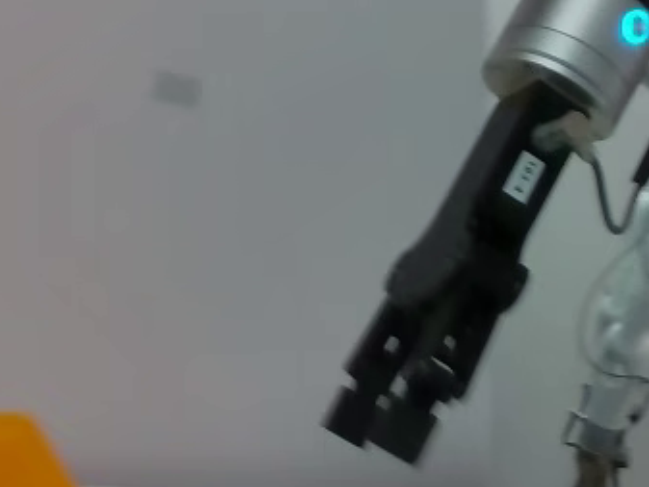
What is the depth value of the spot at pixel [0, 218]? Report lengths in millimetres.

791 mm

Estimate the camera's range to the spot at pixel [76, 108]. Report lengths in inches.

30.6 in

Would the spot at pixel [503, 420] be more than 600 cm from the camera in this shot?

no

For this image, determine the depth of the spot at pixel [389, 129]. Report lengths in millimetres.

751 mm

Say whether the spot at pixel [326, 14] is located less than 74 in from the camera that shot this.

yes

